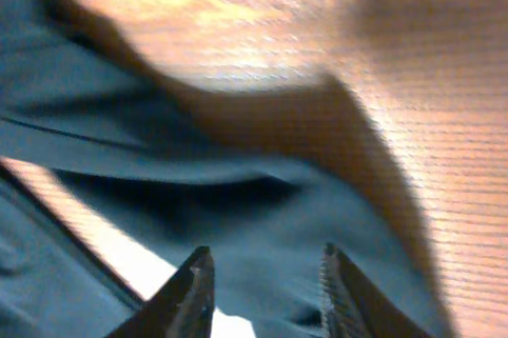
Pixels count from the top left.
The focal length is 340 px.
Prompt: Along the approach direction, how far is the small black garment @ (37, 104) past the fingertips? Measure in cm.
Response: 10.8 cm

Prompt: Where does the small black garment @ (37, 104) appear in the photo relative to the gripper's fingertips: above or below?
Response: above

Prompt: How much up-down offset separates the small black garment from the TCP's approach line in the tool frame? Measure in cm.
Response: up by 1.4 cm

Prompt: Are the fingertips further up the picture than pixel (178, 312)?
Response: yes

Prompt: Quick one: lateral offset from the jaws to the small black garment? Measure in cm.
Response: left by 12.7 cm

